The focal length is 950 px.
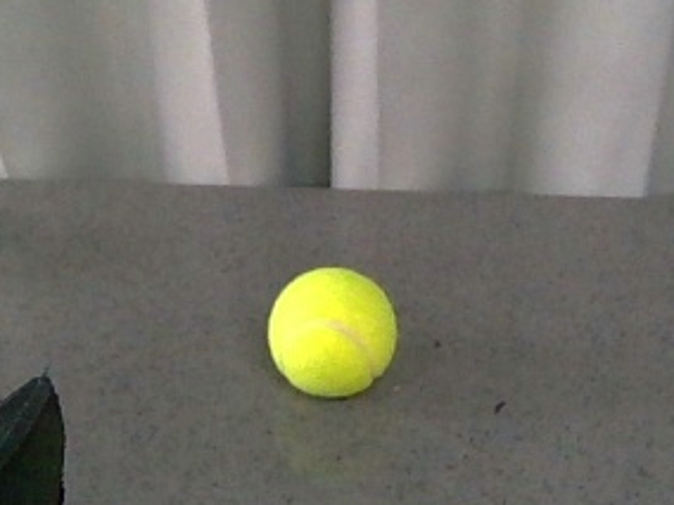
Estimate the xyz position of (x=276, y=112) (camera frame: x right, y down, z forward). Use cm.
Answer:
(-4.5, -10.4, 69.8)

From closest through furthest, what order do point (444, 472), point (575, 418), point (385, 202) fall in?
point (444, 472), point (575, 418), point (385, 202)

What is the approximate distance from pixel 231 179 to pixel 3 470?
2.061 ft

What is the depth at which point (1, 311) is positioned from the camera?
58.0 cm

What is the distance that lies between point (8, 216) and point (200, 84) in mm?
165

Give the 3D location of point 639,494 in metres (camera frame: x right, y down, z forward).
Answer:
(0.145, 0.116, 0.454)

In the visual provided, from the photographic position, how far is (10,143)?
0.698 metres

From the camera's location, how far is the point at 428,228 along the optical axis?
26.01 inches

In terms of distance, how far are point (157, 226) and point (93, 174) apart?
0.117 metres

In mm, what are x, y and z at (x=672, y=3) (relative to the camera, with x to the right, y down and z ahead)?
(221, -164, 606)

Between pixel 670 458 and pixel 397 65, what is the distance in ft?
1.037

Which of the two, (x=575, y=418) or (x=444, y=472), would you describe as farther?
(x=575, y=418)

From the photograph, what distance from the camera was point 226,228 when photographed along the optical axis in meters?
0.661

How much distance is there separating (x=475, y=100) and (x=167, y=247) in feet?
0.814

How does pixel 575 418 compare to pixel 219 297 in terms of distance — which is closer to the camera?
pixel 575 418

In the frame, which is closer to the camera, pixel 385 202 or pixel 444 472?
pixel 444 472

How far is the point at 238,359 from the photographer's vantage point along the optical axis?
0.540 metres

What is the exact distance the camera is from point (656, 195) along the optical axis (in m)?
0.723

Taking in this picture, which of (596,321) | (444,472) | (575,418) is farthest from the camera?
(596,321)

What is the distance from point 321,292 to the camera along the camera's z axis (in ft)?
1.591

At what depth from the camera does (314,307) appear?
1.577ft

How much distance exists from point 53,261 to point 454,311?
0.263 meters

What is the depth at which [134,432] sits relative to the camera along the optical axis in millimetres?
492
